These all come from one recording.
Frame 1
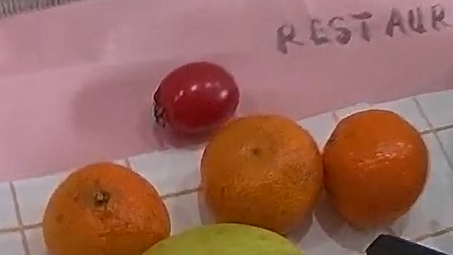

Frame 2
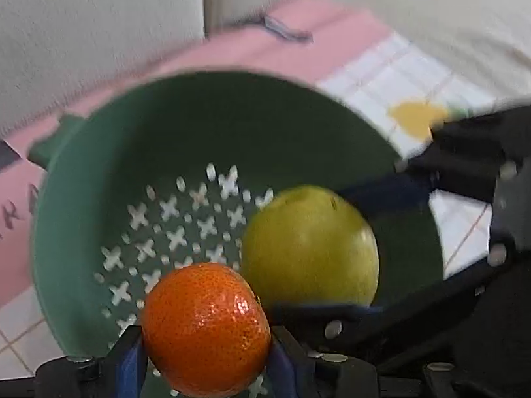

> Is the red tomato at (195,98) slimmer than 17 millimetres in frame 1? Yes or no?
no
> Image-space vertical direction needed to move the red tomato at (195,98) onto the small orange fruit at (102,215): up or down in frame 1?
down
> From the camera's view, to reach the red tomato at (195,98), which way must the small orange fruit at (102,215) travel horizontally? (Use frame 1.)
right
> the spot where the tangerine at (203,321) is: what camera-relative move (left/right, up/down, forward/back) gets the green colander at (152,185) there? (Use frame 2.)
35 millimetres to the right; 48 millimetres down; 173 millimetres back
